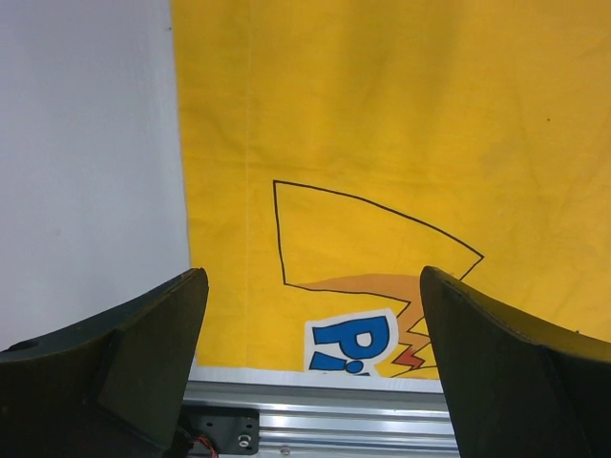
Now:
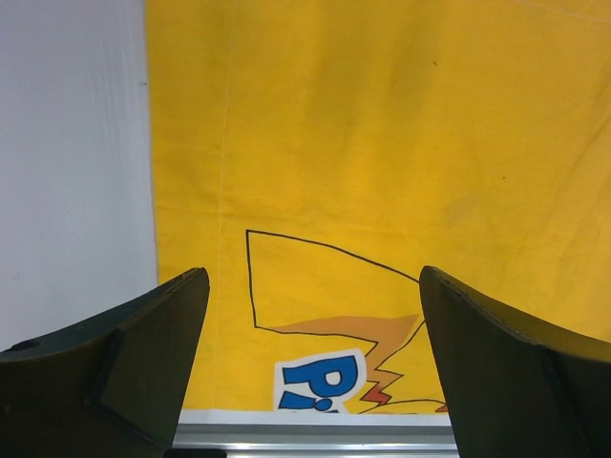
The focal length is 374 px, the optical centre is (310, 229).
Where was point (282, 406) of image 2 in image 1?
[312, 367]
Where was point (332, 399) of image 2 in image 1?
[363, 361]
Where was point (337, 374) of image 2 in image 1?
[368, 335]
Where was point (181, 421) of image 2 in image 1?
[215, 379]
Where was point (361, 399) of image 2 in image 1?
[393, 362]
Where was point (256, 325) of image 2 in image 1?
[285, 282]
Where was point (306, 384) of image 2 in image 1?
[337, 344]
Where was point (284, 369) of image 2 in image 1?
[314, 329]
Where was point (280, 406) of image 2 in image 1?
[310, 367]
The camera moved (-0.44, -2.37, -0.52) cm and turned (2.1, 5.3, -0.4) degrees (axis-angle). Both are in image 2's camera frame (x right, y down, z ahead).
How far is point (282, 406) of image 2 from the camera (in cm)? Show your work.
In image 1: (312, 367)
Lens distortion: small
With the camera's turn undone = (312, 367) rotated by (-2.1, -5.3, 0.4) degrees = (276, 383)
Shift in y = 383 - 406 = -23 px
Pixels from centre = 383 - 229 = 154 px
Depth = (focal length * move down - pixels from centre * move ahead) / shift = (374 * (-2.37) - 154 * (-0.52)) / (-23) = (-886.38 - (-80.08)) / (-23) = -806.3 / (-23) = 35.1 cm
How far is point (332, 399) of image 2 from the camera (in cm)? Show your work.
In image 1: (363, 361)
Lens distortion: small
With the camera's turn undone = (363, 361) rotated by (-2.1, -5.3, 0.4) degrees = (328, 376)
Shift in y = 376 - 399 = -23 px
Pixels from centre = 376 - 229 = 147 px
Depth = (focal length * move down - pixels from centre * move ahead) / shift = (374 * (-2.37) - 147 * (-0.52)) / (-23) = (-886.38 - (-76.44)) / (-23) = -809.94 / (-23) = 35.2 cm
